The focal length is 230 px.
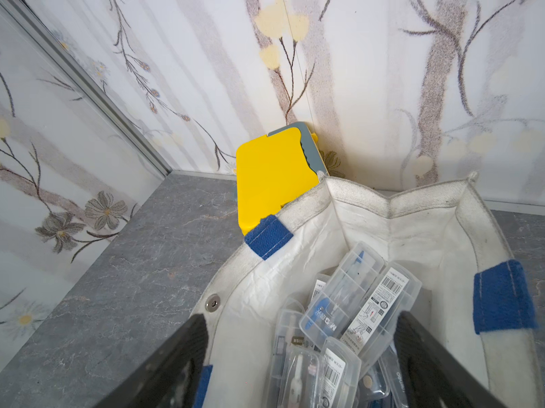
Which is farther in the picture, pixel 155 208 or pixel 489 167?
pixel 155 208

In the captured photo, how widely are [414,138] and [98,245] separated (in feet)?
2.928

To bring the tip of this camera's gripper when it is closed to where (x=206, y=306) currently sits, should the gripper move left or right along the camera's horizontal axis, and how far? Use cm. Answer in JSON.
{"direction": "left", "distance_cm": 6.9}

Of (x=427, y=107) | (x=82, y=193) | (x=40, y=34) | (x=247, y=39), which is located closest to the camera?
(x=427, y=107)

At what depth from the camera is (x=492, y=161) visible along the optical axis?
36.1 cm

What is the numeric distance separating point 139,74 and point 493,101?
0.712 m

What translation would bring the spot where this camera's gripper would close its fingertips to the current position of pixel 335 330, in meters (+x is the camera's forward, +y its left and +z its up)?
(0.161, -0.062, -0.085)

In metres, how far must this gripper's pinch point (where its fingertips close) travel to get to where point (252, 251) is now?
0.142

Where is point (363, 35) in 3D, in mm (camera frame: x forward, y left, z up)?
(319, -134, 231)

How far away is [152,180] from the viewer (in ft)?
2.821

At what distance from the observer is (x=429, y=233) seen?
0.716 ft

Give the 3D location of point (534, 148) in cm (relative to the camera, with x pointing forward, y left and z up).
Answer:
(31.7, -41.2, 8.2)

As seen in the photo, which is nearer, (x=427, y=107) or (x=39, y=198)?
(x=427, y=107)

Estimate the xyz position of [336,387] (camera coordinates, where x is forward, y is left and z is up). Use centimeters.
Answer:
(22.6, -6.5, -16.9)

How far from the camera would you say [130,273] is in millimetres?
618

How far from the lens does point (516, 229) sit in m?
0.336

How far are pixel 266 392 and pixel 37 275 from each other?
28.38 inches

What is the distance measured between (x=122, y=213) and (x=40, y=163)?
0.745 feet

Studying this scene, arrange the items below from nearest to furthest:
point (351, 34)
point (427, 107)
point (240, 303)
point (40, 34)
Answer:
point (240, 303)
point (351, 34)
point (427, 107)
point (40, 34)

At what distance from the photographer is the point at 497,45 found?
0.259 meters

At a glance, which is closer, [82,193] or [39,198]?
[39,198]

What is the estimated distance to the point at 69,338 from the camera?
0.564 metres

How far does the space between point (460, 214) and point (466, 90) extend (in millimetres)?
245

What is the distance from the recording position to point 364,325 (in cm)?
24.8

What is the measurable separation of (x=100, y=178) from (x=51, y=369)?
0.441 m

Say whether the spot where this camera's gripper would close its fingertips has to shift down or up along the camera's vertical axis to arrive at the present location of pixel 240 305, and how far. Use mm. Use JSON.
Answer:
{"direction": "down", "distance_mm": 49}

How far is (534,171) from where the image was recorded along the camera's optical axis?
0.339 metres
